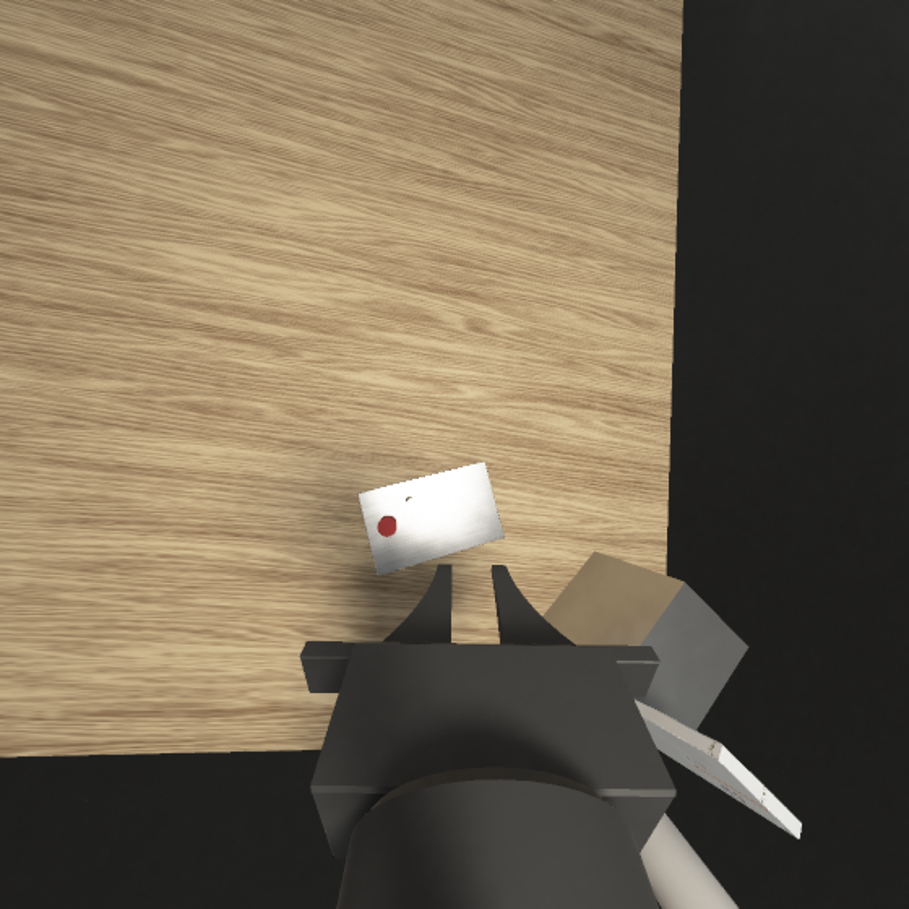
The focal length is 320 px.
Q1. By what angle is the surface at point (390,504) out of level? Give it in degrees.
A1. Roughly 0°

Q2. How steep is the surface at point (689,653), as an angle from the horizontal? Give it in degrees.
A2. Roughly 0°

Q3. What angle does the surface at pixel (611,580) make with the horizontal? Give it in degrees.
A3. Roughly 90°

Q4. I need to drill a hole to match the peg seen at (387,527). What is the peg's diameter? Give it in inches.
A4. Roughly 0.7 in

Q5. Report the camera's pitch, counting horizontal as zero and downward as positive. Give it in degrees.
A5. Roughly 79°

